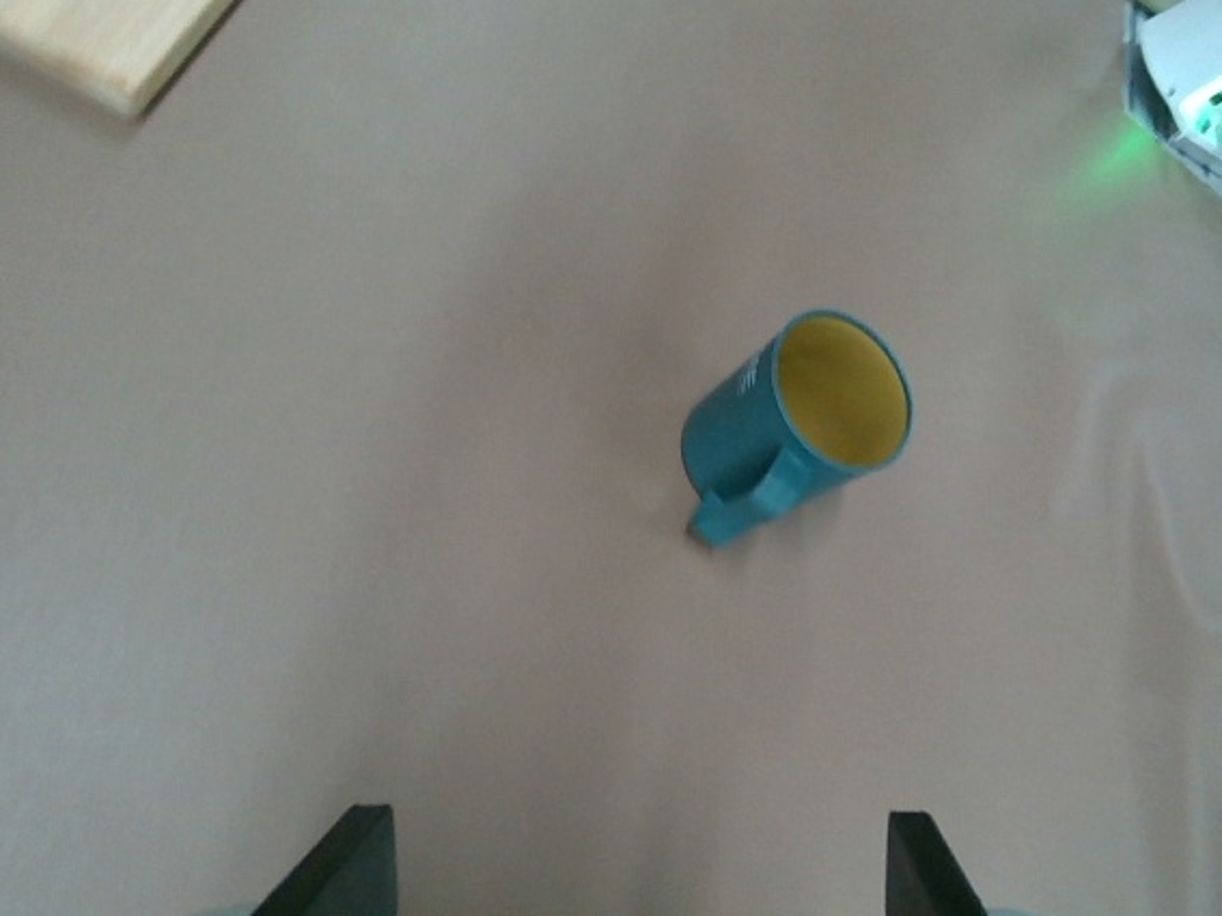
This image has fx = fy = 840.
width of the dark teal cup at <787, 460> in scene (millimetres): 69
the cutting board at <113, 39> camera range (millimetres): 350
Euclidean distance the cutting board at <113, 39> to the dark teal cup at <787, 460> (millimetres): 337
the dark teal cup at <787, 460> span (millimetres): 117
